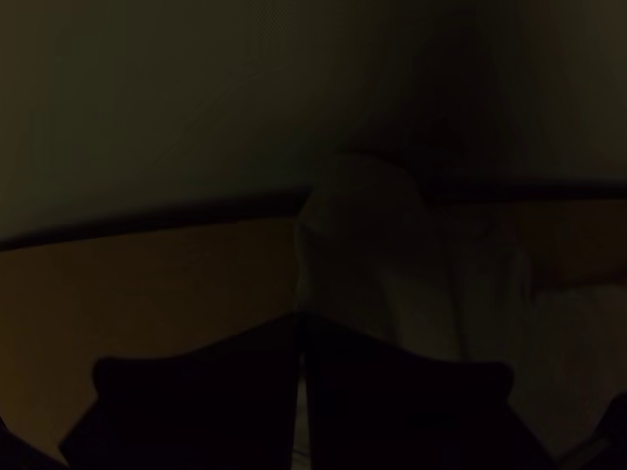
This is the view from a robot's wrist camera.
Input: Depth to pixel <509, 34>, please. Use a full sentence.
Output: The distance from the camera to pixel <509, 34> is 100 mm.
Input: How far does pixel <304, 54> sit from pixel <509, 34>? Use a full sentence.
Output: Between pixel <509, 34> and pixel <304, 54>, the distance is 105 mm.
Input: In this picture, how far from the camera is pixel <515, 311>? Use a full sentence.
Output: The estimated depth of pixel <515, 311> from the camera is 147 mm.
